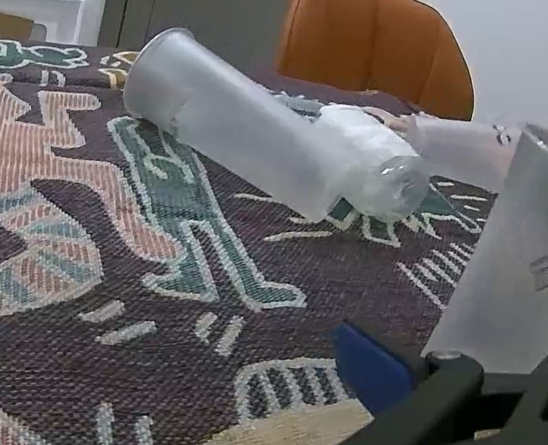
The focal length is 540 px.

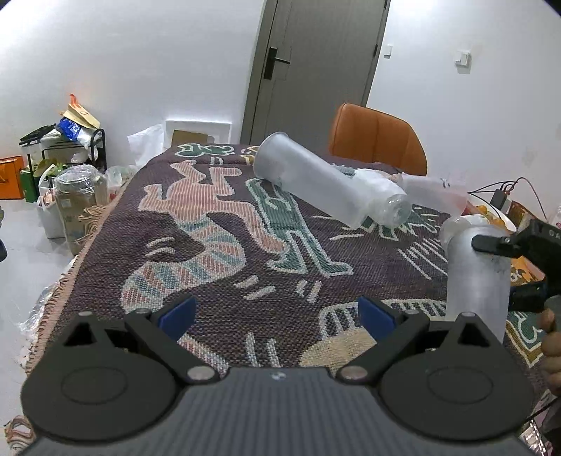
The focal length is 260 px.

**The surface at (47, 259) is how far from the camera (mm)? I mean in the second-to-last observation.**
Around 262 mm.

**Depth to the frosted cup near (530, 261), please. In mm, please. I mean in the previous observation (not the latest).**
Roughly 211 mm from the viewpoint.

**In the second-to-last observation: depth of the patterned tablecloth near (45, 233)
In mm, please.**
Roughly 280 mm.

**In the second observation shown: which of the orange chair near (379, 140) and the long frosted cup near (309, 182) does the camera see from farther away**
The orange chair, by depth.

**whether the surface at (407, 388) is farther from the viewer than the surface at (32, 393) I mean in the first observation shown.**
nope

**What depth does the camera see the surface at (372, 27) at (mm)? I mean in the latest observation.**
It's roughly 1331 mm from the lens.

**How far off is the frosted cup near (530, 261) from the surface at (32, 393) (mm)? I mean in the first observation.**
Around 212 mm.

